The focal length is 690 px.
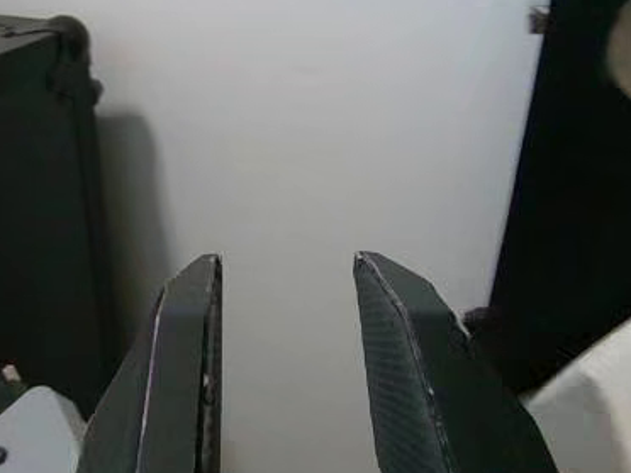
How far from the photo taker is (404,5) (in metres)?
0.545

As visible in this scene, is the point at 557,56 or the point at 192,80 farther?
the point at 192,80

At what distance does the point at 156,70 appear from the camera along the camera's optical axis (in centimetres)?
66.3

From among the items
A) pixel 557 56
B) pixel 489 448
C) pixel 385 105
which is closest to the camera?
pixel 489 448

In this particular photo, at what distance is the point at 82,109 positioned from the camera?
0.611 meters

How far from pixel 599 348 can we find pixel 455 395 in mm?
415

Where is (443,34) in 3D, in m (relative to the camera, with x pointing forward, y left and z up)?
(0.543, -0.099, 0.158)

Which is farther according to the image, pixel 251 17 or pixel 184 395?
pixel 251 17

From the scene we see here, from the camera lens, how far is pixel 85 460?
2.79 inches

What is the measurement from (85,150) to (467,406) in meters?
0.609

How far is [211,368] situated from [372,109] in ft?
1.756

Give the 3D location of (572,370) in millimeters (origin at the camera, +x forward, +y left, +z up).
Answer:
(469, -162, -85)

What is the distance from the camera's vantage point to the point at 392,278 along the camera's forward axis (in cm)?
9.7

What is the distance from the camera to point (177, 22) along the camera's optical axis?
2.069ft

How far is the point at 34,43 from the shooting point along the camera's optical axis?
53.9 cm

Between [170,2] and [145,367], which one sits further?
[170,2]

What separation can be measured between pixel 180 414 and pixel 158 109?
0.646m

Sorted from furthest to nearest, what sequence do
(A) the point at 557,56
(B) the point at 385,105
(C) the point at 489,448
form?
1. (B) the point at 385,105
2. (A) the point at 557,56
3. (C) the point at 489,448

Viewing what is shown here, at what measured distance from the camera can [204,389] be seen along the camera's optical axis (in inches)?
3.08

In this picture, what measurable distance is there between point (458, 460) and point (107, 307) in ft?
2.344

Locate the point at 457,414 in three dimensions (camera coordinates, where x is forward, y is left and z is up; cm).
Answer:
(7.7, -1.5, -1.9)

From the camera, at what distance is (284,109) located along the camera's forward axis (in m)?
0.633

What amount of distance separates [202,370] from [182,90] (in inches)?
24.36
